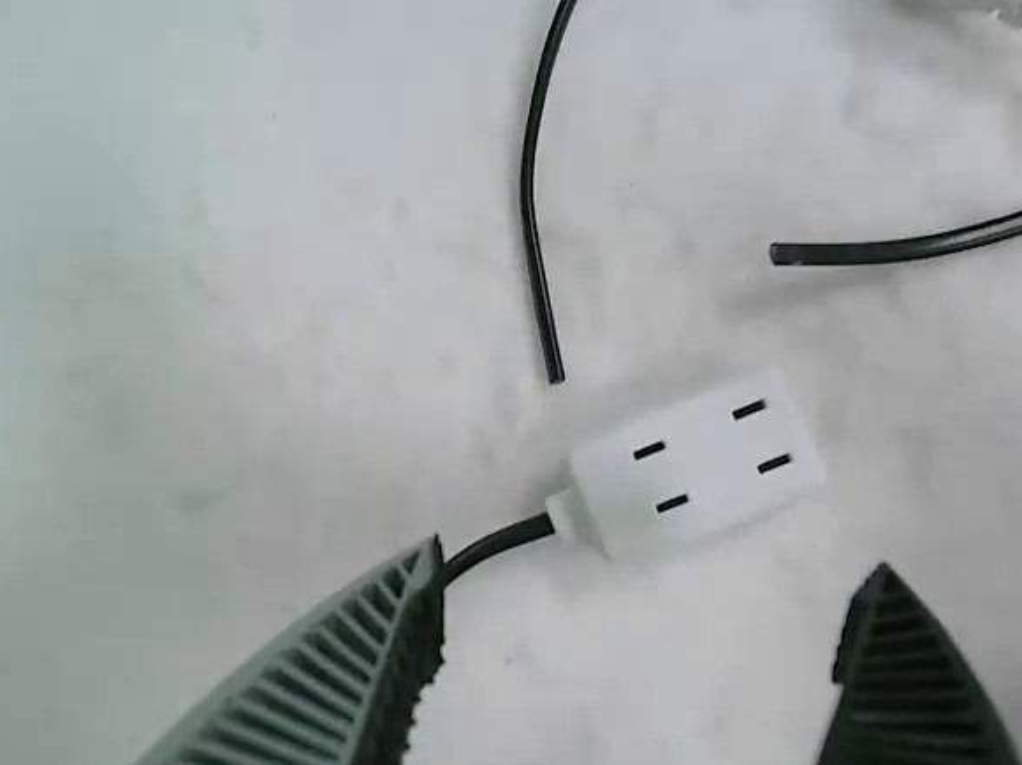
### Tell me how wide the two-outlet block is. Give it in millimeters. A rough figure will do.
28 millimetres

### Length of the two-outlet block, in millimeters? A rough figure will do.
56 millimetres

### How far is the two-outlet block from where the picture was taken, in millimeters? A rough figure will do.
162 millimetres

